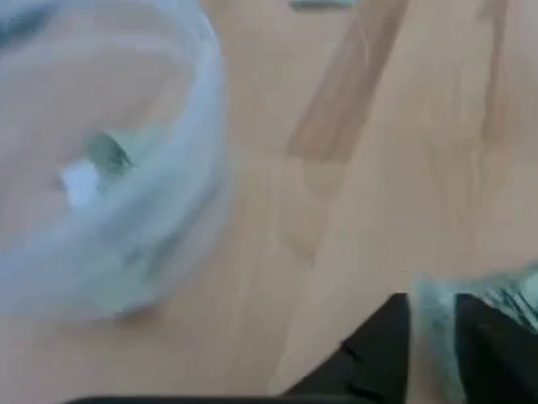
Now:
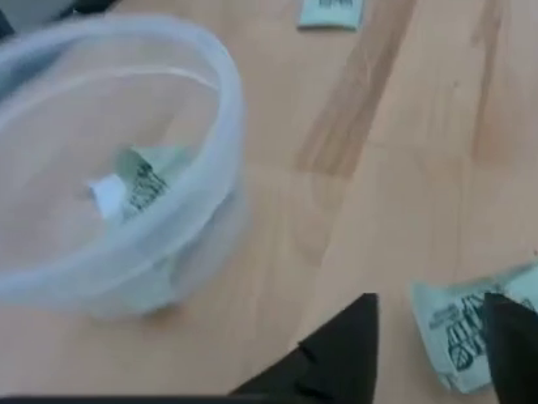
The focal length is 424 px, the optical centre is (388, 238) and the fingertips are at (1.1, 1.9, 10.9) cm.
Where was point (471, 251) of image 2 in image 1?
[483, 245]
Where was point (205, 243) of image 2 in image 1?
[185, 236]
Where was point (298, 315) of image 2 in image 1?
[288, 316]
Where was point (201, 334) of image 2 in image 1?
[183, 336]
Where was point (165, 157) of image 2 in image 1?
[139, 141]
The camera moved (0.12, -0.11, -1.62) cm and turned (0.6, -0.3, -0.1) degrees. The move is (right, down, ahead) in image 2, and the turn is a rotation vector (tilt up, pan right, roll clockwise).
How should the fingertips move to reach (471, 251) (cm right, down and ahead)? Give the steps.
In image 1: (483, 245)
Lens distortion: small
With the camera's turn undone = (483, 245) rotated by (-0.6, 0.3, 0.1) degrees = (485, 250)
Parallax in x = 485 − 471 = 14 px
Pixels from centre = 485 − 388 = 97 px
Depth = (focal length × move right − pixels from centre × move ahead) / parallax = (424 × 0.12 − 97 × (-1.62)) / 14 = (50.88 − (-157.14)) / 14 = 208.02 / 14 = 14.9 cm
Right of the camera = (x − centre x) × depth / focal length = (471 − 388) × 14.9 / 424 = 2.9 cm
Down from the camera = (y − centre y) × depth / focal length = (251 − 238) × 14.9 / 424 = 0.5 cm
From the fingertips = (right, down, depth) − fingertips = (2.9, 0.5, 14.9) − (1.1, 1.9, 10.9) = (1.8, -1.4, 4.0) cm
Between the fingers? no
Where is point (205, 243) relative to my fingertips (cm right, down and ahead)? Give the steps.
In image 1: (185, 236)
Lens distortion: small
With the camera's turn undone = (185, 236) rotated by (-0.6, 0.3, 0.1) degrees = (188, 240)
Parallax in x = 188 − 205 = -17 px
Pixels from centre = 188 − 388 = -200 px
Depth = (focal length × move right − pixels from centre × move ahead) / parallax = (424 × 0.12 − (-200) × (-1.62)) / (-17) = (50.88 − 324) / (-17) = -273.12 / (-17) = 16.1 cm
Right of the camera = (x − centre x) × depth / focal length = (205 − 388) × 16.1 / 424 = -6.9 cm
Down from the camera = (y − centre y) × depth / focal length = (243 − 238) × 16.1 / 424 = 0.2 cm
From the fingertips = (right, down, depth) − fingertips = (-6.9, 0.2, 16.1) − (1.1, 1.9, 10.9) = (-8.0, -1.7, 5.2) cm
Between the fingers? no
